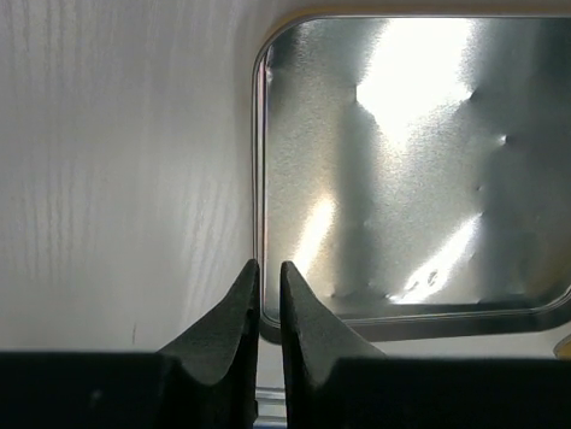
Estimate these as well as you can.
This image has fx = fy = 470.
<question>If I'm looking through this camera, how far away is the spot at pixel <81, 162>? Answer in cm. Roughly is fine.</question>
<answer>Roughly 18 cm</answer>
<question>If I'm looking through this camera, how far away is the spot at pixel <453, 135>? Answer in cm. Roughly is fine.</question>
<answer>Roughly 18 cm</answer>
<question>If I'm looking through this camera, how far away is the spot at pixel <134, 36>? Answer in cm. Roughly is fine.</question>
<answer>Roughly 15 cm</answer>
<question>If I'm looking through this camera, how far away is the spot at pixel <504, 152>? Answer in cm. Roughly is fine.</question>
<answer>Roughly 19 cm</answer>
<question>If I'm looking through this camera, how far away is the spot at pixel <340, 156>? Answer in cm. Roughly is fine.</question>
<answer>Roughly 19 cm</answer>
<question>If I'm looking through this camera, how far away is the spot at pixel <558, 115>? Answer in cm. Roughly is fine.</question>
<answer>Roughly 18 cm</answer>
